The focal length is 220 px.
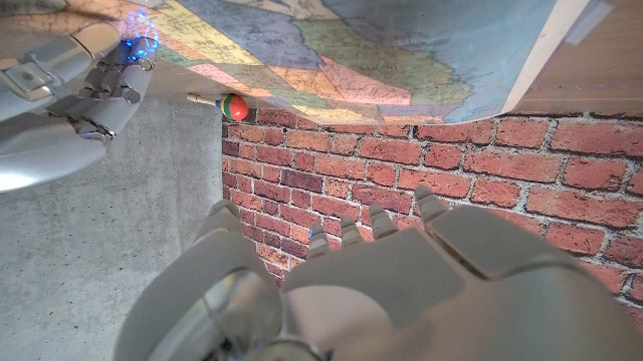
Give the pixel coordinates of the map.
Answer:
(403,50)

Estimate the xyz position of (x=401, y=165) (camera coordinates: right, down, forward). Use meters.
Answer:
(0.252, -0.056, 0.666)

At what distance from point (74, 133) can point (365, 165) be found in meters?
0.642

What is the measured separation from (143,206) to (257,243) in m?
0.470

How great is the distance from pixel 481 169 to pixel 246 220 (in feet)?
2.978

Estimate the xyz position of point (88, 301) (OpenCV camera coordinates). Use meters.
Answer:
(-0.802, 0.373, 0.788)

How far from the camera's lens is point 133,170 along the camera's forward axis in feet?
2.743

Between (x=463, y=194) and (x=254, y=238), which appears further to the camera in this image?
(x=254, y=238)

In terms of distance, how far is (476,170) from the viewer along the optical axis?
57.9 centimetres

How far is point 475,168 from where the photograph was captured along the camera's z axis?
579mm

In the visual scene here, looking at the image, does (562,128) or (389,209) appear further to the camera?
(389,209)

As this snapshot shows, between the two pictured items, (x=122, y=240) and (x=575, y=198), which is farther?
(x=122, y=240)

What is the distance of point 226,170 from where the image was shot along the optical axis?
1.063 m

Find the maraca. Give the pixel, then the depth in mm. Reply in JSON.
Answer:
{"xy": [233, 106], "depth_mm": 546}

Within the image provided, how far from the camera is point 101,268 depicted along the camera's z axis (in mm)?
804

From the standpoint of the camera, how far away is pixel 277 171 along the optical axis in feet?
2.966

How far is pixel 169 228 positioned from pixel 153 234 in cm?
6.3

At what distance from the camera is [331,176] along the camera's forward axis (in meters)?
0.785

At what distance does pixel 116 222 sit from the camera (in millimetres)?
817
